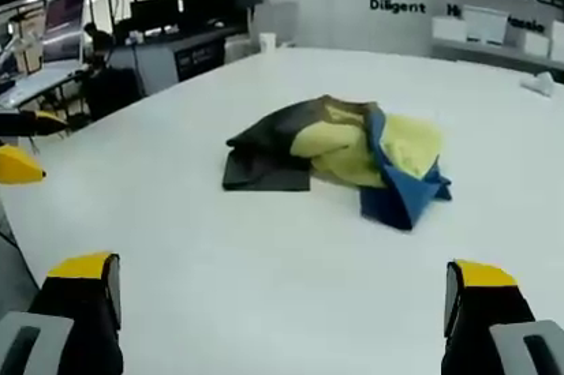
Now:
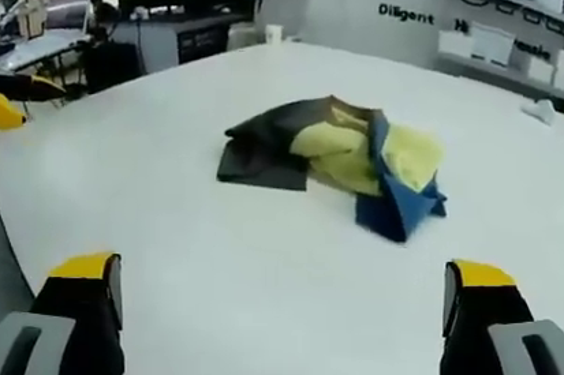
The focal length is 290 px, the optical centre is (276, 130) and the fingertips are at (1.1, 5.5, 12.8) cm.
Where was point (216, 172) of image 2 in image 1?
[221, 182]
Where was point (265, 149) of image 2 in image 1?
[266, 154]
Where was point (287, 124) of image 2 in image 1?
[285, 128]
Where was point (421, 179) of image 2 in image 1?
[422, 166]
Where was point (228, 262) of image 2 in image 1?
[237, 265]
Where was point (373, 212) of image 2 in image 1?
[377, 203]
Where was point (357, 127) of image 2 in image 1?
[352, 122]
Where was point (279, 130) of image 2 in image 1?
[278, 134]
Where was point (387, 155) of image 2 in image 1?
[386, 146]
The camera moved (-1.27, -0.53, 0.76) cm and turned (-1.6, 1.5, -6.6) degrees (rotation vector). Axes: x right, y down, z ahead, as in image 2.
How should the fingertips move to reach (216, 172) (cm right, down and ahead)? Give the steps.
Match in image 1: (221, 182)
Lens distortion: small
Without the rotation = (221, 182) rotated by (1.6, -1.5, 6.6) degrees = (208, 167)
Disparity in x = 208 - 216 = -8 px, too small to triangulate
Depth: about 34.6 cm
Right of the camera: about -7.3 cm
Down from the camera: about 5.2 cm
From the fingertips = (right, down, depth) - fingertips = (-7.3, 5.2, 34.6) - (1.1, 5.5, 12.8) = (-8.4, -0.3, 21.8) cm
Between the fingers? no
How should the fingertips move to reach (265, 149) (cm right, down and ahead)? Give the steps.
Match in image 1: (266, 154)
Lens distortion: small
Without the rotation = (266, 154) rotated by (1.6, -1.5, 6.6) degrees = (256, 144)
Disparity in x = 256 - 265 = -9 px, too small to triangulate
Depth: about 37.8 cm
Right of the camera = (x - centre x) * depth / focal length = (265 - 276) * 37.8 / 290 = -1.4 cm
Down from the camera = (y - centre y) * depth / focal length = (149 - 130) * 37.8 / 290 = 2.5 cm
From the fingertips = (right, down, depth) - fingertips = (-1.4, 2.5, 37.8) - (1.1, 5.5, 12.8) = (-2.5, -3.0, 25.0) cm
Between the fingers? no
